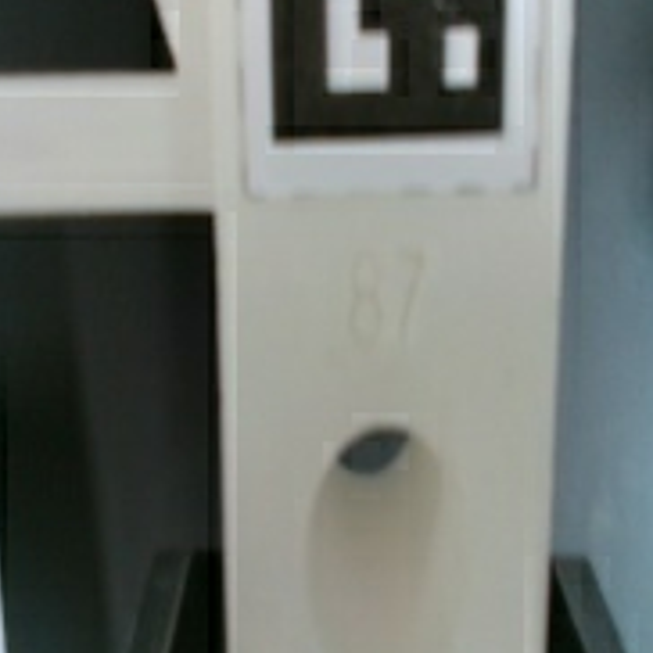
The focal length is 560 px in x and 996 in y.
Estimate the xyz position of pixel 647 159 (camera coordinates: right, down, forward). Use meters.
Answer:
(0.065, -0.019, 0.114)

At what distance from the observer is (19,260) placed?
0.386 feet

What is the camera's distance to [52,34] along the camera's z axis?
0.11m

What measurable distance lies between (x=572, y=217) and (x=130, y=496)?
0.326 ft

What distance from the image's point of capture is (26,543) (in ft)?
0.41

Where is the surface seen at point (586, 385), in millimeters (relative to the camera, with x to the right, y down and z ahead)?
(55, 7, 121)

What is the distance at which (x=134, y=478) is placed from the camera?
0.409 feet

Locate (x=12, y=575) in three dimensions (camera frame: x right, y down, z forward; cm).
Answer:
(-7.0, 3.1, 12.8)

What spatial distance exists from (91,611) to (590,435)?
4.40 inches

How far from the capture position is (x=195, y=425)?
4.83 inches

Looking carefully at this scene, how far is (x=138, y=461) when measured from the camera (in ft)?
0.41

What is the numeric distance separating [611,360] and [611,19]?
3.9 cm

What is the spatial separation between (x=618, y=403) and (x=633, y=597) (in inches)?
1.03

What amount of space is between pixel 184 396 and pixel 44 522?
0.04m

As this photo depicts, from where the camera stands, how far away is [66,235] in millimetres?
117

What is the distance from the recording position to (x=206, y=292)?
0.12 meters

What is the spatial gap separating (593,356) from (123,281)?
0.10 m

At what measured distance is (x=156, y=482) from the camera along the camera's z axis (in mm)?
125
